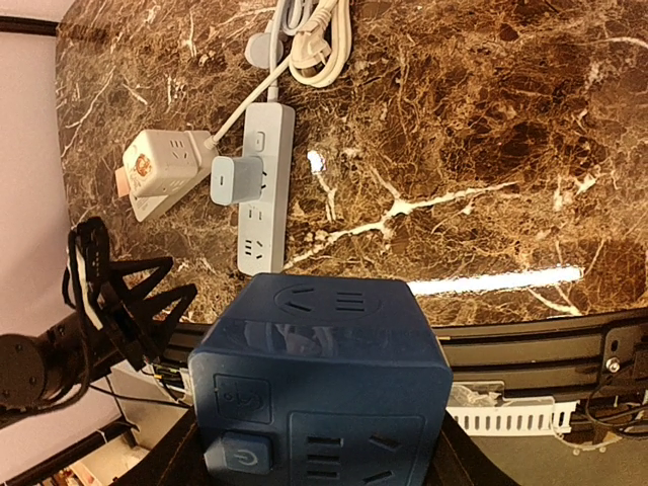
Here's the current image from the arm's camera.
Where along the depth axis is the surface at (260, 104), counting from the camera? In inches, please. Depth: 12.1 inches.
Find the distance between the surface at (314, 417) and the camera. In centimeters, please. That's 7.1 centimeters.
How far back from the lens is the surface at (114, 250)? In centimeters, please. 53.8 centimeters from the camera.
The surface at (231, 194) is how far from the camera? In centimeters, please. About 29.1 centimeters.
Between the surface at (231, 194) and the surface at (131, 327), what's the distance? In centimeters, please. Around 15.5 centimeters, point to point.
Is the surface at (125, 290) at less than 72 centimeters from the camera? Yes
